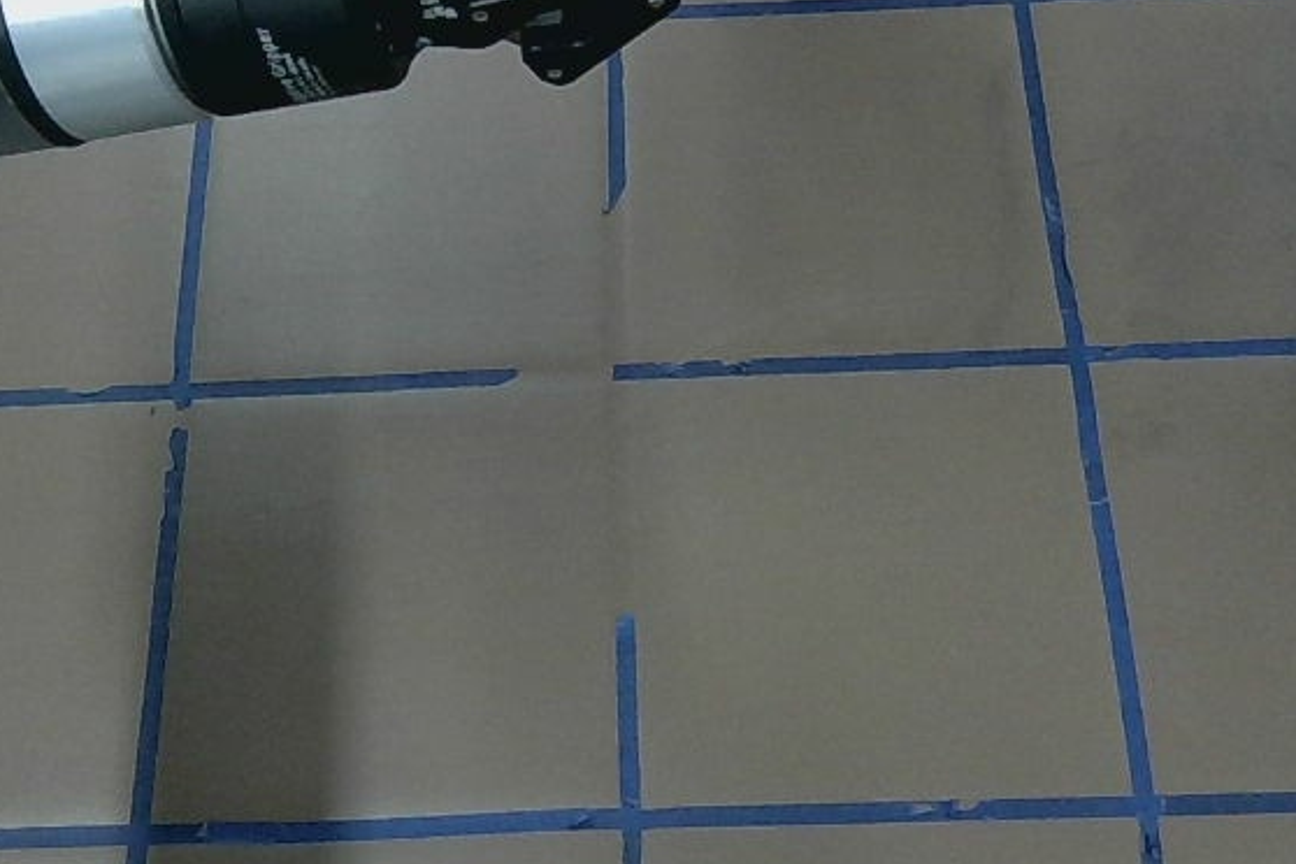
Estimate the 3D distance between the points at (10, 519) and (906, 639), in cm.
47.5
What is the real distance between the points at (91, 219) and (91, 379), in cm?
10.5
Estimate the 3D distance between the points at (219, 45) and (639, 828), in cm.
46.6
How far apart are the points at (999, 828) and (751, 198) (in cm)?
36.8
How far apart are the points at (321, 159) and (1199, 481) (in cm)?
51.8
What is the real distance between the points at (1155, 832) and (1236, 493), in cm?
18.1
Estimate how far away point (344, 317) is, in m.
0.91
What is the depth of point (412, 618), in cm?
83.1
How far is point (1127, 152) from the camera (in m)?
0.92
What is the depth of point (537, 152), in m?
0.95
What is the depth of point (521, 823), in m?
0.79
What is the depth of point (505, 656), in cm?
82.4
